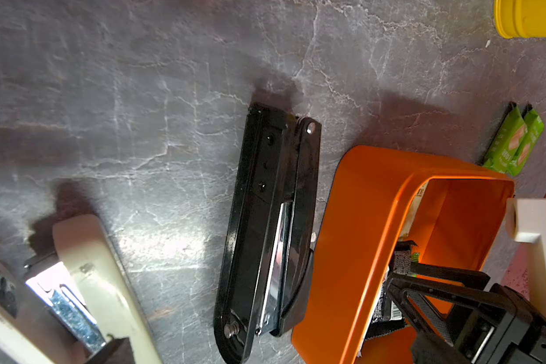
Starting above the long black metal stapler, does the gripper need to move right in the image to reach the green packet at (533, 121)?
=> yes
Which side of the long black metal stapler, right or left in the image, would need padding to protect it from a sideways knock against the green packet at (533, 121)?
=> right
